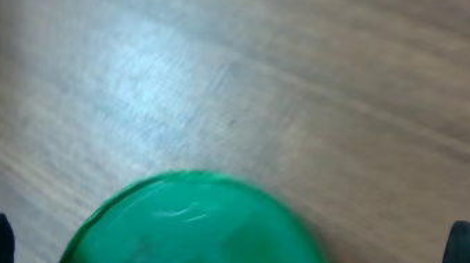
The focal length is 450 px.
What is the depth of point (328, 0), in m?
0.209
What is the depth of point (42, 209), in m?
0.202
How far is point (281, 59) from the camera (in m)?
0.203
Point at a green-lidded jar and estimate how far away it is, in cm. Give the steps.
Pixel: (192, 254)
Opposite edges: (66, 249), (319, 249)
Apparent size = 319 − 66 = 253 px
Real size ≈ 5.8 cm
Distance = focal length × real size / apparent size = 450 × 5.8 / 253 = 10.3 cm
